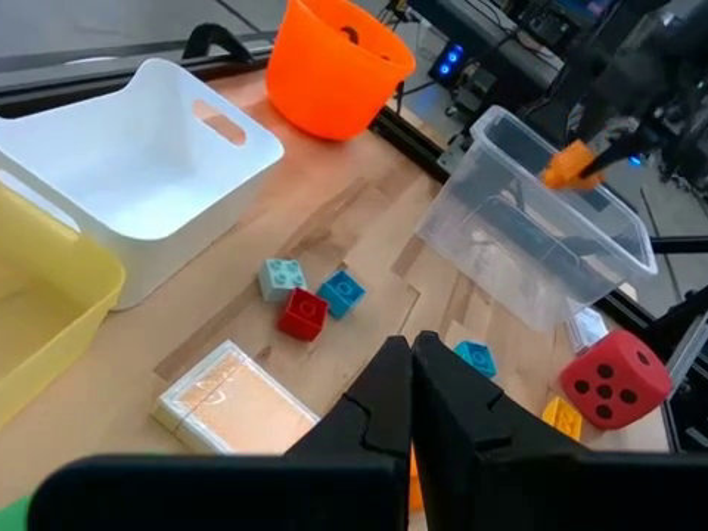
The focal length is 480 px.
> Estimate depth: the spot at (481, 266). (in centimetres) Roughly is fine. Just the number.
58
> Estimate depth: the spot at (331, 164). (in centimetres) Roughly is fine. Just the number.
61
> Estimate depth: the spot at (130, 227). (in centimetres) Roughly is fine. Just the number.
38
